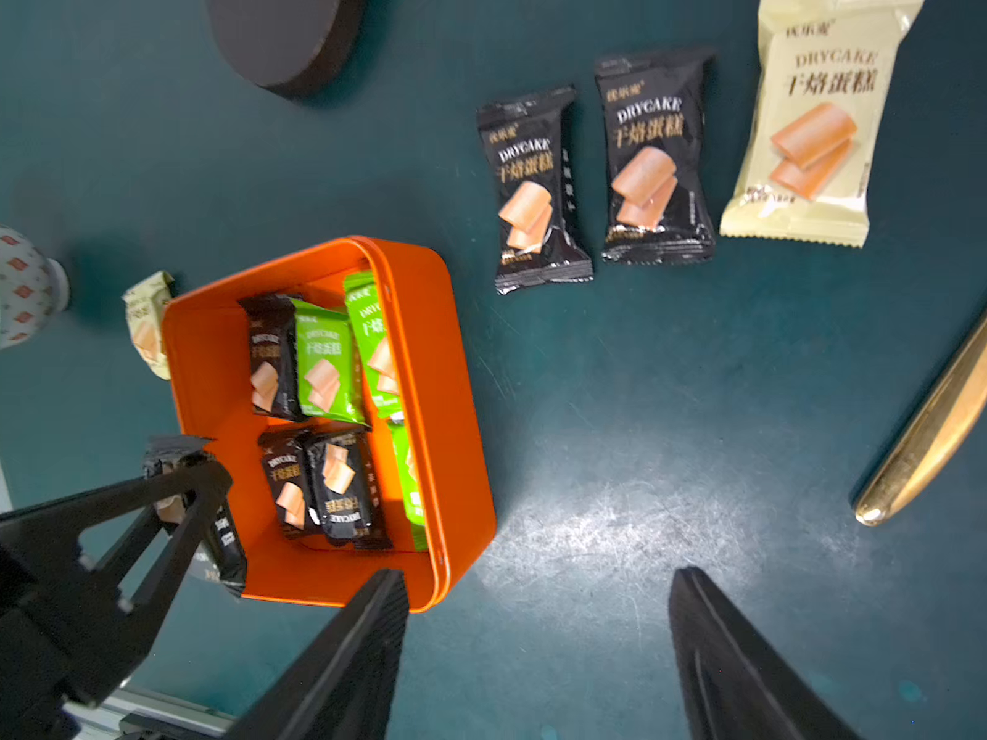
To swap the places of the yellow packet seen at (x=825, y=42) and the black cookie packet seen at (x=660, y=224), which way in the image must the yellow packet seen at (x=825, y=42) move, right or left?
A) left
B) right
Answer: A)
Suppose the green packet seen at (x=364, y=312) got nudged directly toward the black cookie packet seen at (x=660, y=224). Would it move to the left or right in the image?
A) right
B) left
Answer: A)
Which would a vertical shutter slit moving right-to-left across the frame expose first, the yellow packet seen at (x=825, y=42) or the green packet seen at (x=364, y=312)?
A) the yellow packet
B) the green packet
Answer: A)
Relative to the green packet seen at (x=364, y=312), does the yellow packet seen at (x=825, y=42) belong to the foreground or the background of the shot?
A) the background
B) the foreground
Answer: B)
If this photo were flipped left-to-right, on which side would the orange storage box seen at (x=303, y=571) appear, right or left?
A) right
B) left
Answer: A)
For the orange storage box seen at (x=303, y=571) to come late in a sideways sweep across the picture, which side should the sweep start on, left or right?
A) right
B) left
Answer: A)
